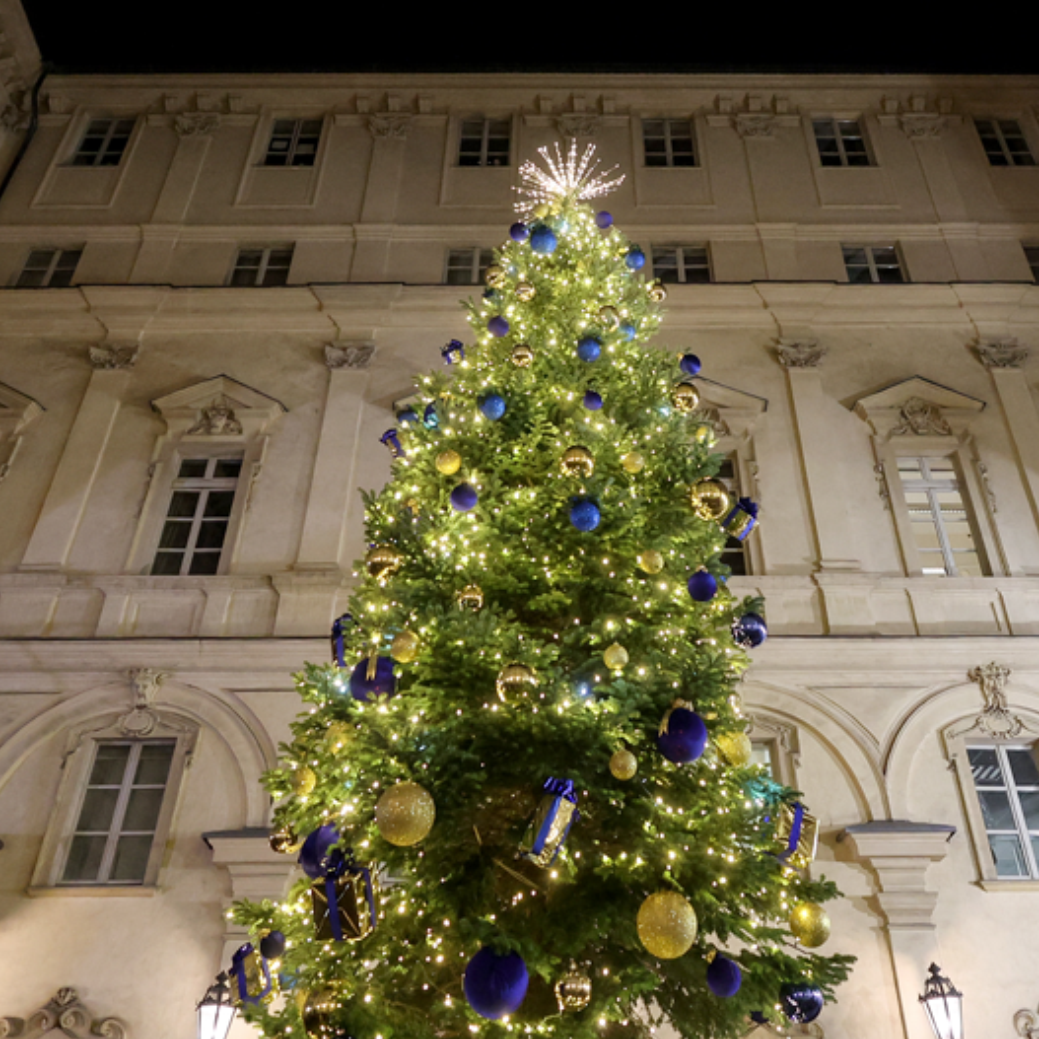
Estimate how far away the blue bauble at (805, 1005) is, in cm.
428.5
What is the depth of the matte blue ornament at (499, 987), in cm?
359.2
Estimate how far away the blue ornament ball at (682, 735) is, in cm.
430.5
